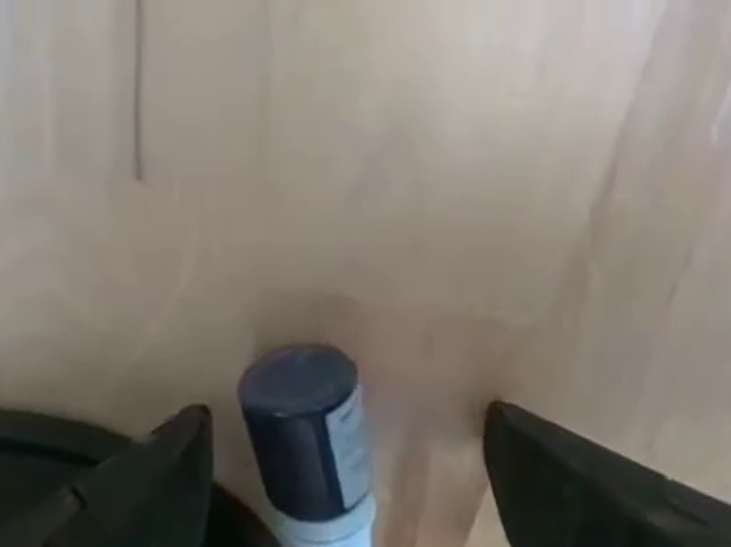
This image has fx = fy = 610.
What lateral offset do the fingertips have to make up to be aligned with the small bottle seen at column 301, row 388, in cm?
left: 0.9 cm
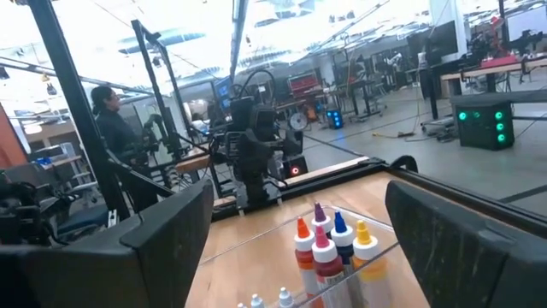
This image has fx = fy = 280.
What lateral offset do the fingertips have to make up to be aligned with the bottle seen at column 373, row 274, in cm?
right: 9.6 cm
